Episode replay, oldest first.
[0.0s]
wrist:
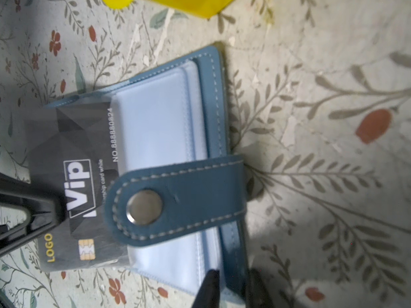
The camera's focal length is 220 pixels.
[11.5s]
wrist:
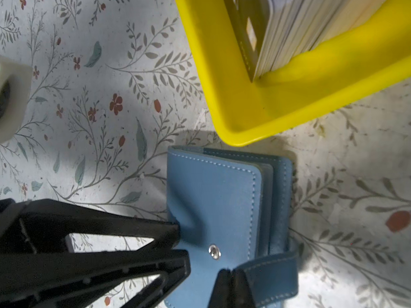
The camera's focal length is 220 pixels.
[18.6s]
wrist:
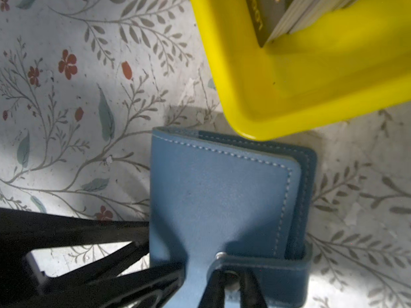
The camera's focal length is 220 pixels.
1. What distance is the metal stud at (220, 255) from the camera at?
9.9 centimetres
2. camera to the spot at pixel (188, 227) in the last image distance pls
10.7 centimetres
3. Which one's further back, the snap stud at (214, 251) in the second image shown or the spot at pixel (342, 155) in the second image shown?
the snap stud at (214, 251) in the second image shown
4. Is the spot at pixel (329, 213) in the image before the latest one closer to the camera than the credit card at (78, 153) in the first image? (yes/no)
yes
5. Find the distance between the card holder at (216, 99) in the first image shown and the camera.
9.2 centimetres
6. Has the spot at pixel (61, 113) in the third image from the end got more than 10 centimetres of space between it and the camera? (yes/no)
yes
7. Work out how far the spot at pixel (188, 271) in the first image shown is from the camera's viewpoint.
10.8 centimetres
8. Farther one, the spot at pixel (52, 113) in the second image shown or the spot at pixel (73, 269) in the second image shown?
the spot at pixel (52, 113) in the second image shown
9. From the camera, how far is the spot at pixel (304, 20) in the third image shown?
7.7 centimetres
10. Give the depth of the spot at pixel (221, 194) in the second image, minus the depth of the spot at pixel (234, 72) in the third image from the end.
2.6 centimetres
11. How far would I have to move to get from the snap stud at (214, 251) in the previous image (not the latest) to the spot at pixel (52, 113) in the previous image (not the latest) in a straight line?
23.6 centimetres
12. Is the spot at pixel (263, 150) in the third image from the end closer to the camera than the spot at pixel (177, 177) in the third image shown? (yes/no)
yes
